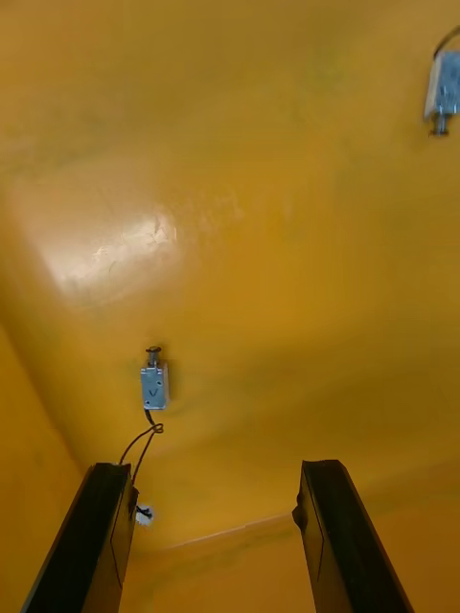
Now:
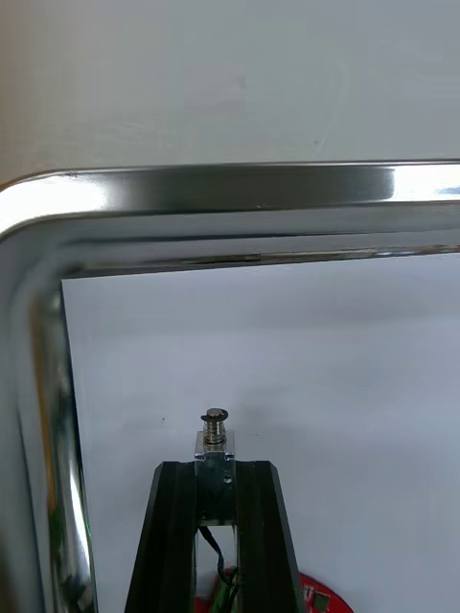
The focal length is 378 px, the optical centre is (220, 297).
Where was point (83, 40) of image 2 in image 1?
out of view
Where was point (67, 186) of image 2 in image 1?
out of view
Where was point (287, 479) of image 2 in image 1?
out of view
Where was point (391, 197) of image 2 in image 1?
out of view
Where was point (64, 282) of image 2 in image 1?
out of view
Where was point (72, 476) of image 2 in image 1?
out of view
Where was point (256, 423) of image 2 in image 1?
out of view
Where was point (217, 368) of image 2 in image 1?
out of view
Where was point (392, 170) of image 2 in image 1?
out of view
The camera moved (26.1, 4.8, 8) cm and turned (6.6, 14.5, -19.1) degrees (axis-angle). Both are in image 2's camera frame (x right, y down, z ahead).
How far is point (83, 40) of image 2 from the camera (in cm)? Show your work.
Match in image 1: out of view, so can't triangulate
Estimated depth ≈ 11.5 cm
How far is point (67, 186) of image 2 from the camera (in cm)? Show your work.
Match in image 1: out of view, so can't triangulate
Estimated depth ≈ 8.8 cm
